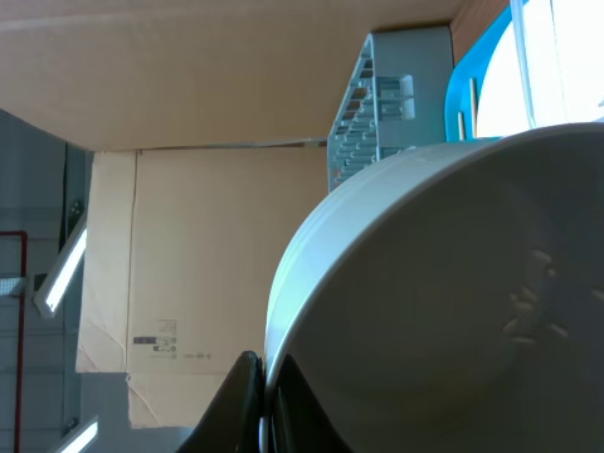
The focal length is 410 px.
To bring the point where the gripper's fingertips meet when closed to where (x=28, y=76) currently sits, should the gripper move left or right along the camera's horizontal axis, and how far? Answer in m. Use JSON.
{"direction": "left", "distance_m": 0.442}

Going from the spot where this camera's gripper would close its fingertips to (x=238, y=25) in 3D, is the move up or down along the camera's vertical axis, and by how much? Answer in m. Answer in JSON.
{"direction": "up", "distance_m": 0.297}

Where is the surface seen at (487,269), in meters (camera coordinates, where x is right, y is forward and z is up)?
(0.063, 0.145, -0.015)

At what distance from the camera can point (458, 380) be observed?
0.507ft

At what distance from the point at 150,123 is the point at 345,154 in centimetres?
45.5

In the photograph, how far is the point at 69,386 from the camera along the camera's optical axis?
2.67 meters

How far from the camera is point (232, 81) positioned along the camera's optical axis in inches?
27.80

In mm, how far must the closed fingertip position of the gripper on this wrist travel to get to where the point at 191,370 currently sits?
1122

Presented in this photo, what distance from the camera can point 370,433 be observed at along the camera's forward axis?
143 millimetres

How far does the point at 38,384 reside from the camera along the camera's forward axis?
2646 mm

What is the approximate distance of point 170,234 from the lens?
1154 millimetres

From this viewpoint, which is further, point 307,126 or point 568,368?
point 307,126

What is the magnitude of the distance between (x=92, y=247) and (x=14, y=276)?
2.16 m

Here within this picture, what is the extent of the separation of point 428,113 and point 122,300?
948 millimetres

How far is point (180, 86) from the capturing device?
2.356 ft

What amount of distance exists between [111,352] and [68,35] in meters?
0.87

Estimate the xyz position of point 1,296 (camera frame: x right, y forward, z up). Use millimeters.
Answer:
(-2055, 2605, -480)

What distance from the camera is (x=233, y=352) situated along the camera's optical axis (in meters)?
1.13

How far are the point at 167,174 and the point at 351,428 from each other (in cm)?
113.6

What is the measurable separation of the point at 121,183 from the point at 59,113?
0.36 meters

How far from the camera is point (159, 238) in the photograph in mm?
1148

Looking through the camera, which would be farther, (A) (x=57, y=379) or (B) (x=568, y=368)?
(A) (x=57, y=379)

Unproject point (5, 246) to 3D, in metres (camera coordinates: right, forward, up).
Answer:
(-2.127, 2.734, -0.141)

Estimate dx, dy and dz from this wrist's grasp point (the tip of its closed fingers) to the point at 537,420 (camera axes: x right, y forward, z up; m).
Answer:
(0.086, 0.046, -0.029)

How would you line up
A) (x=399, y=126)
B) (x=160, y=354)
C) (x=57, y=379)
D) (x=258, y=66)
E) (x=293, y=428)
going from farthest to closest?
(x=57, y=379) → (x=160, y=354) → (x=258, y=66) → (x=399, y=126) → (x=293, y=428)

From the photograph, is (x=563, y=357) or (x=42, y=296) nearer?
(x=563, y=357)

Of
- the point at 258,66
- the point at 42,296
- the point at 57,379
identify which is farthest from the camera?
the point at 57,379
